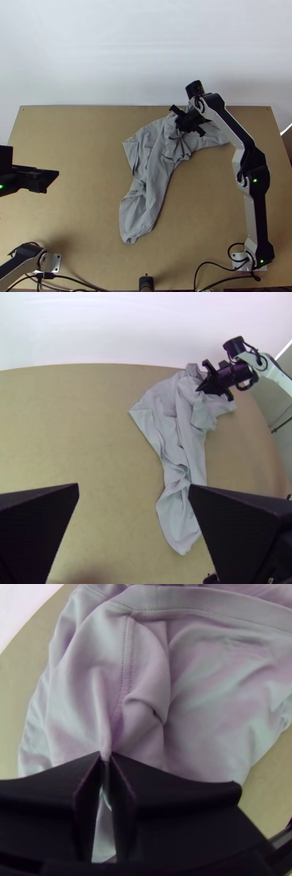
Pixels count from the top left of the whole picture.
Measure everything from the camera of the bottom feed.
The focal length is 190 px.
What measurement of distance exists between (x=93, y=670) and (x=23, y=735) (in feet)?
0.443

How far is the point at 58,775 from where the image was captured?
0.059 meters

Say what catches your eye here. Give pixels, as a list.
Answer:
- wide hem band [225,609]

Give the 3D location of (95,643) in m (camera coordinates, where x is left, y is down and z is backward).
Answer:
(0.035, -0.062, -0.119)

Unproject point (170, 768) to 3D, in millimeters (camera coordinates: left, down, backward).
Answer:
(-20, 30, -144)

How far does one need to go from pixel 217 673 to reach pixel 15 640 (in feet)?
0.745

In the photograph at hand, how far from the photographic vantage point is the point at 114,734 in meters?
0.111

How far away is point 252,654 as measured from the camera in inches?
4.57

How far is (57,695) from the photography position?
13.0 cm

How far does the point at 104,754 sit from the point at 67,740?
5.4 cm

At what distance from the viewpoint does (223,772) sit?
13.7cm

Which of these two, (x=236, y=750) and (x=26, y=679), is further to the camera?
(x=26, y=679)

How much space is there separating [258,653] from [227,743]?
72mm

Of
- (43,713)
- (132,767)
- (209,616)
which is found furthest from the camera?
(43,713)

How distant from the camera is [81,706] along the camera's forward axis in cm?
12.1

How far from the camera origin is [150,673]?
11.3 cm

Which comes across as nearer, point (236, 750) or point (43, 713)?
point (236, 750)

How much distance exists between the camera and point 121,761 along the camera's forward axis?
0.270 feet
